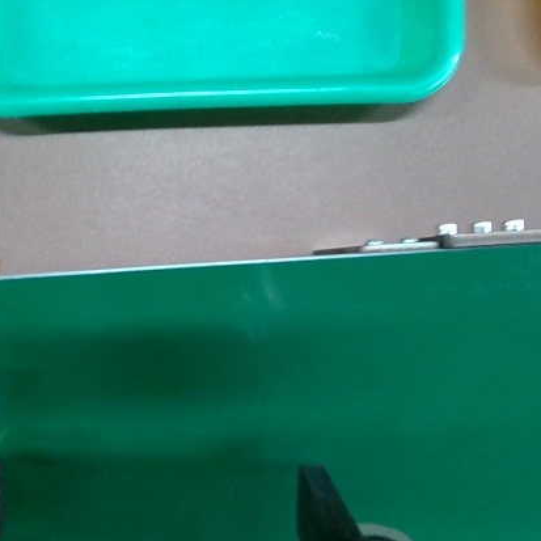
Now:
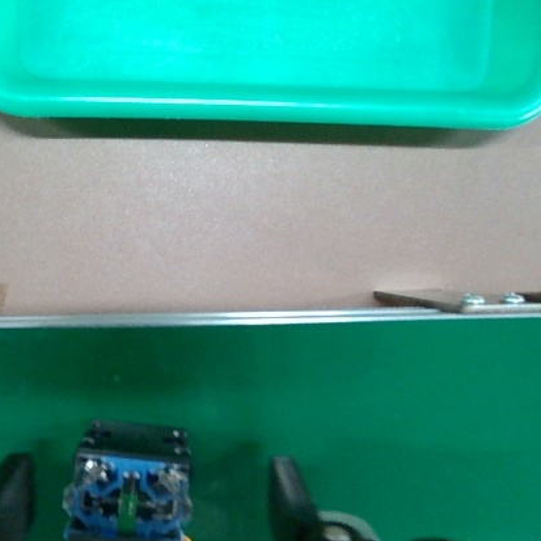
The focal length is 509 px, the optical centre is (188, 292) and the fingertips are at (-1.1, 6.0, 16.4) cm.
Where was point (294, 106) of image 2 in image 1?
[228, 94]
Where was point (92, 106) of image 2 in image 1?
[60, 105]
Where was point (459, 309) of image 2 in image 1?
[358, 249]
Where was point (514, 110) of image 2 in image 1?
[419, 84]
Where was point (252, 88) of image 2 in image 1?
[194, 82]
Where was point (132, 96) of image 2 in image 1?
[91, 95]
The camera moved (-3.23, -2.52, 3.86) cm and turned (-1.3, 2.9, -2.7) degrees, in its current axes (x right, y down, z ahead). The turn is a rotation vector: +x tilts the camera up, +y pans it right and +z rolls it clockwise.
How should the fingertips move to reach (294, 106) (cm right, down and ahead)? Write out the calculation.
In image 1: (228, 94)
Lens distortion: small
Corrected for the turn = (228, 94) rotated by (1.3, -2.9, 2.7) degrees = (212, 83)
Parallax in x = 212 − 294 = -82 px
Pixels from centre = 212 − 188 = 24 px
Depth = (focal length × move right − pixels from centre × move ahead) ÷ parallax = (509 × (-3.23) − 24 × 3.86) ÷ (-82) = (-1644.07 − 92.64) ÷ (-82) = -1736.71 ÷ (-82) = 21.2 cm
Right of the camera = (x − centre x) × depth ÷ focal length = (294 − 188) × 21.2 ÷ 509 = 4.4 cm
Down from the camera = (y − centre y) × depth ÷ focal length = (106 − 292) × 21.2 ÷ 509 = -7.7 cm
From the fingertips = (right, down, depth) − fingertips = (4.4, -7.7, 21.2) − (-1.1, 6.0, 16.4) = (5.5, -13.7, 4.8) cm
Would the fingertips close on that exact spot? no
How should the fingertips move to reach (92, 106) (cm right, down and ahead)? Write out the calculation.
In image 1: (60, 105)
Lens distortion: small
Corrected for the turn = (60, 105) rotated by (1.3, -2.9, 2.7) degrees = (40, 82)
Parallax in x = 40 − 92 = -52 px
Pixels from centre = 40 − 188 = -148 px
Depth = (focal length × move right − pixels from centre × move ahead) ÷ parallax = (509 × (-3.23) − (-148) × 3.86) ÷ (-52) = (-1644.07 − (-571.28)) ÷ (-52) = -1072.79 ÷ (-52) = 20.6 cm
Right of the camera = (x − centre x) × depth ÷ focal length = (92 − 188) × 20.6 ÷ 509 = -3.9 cm
Down from the camera = (y − centre y) × depth ÷ focal length = (106 − 292) × 20.6 ÷ 509 = -7.5 cm
From the fingertips = (right, down, depth) − fingertips = (-3.9, -7.5, 20.6) − (-1.1, 6.0, 16.4) = (-2.8, -13.5, 4.2) cm
Would the fingertips close on that exact spot? no
